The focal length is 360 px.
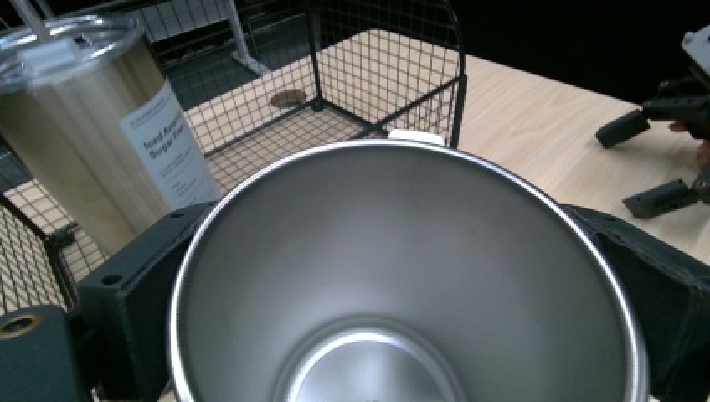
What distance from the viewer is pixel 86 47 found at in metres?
0.168

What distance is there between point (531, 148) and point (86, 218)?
38.0 centimetres

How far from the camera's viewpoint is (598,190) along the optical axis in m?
0.324

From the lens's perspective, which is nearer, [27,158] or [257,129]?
[27,158]

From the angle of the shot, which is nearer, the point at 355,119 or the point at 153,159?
the point at 153,159

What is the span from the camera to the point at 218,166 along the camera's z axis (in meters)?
0.387

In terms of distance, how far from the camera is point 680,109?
1.012ft

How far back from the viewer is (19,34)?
0.178 meters

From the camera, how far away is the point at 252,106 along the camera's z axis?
1.573 feet

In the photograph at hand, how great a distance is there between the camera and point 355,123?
42.9 cm

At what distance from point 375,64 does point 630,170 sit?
355 mm

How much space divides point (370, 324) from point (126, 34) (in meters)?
0.182

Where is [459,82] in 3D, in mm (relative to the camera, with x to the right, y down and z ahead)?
(83, -94, 288)

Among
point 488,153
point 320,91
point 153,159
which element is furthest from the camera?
point 320,91

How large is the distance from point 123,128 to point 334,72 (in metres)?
0.391

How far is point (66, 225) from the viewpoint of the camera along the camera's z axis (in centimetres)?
33.7

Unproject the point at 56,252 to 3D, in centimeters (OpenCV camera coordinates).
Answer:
(-26.0, 4.4, 31.3)
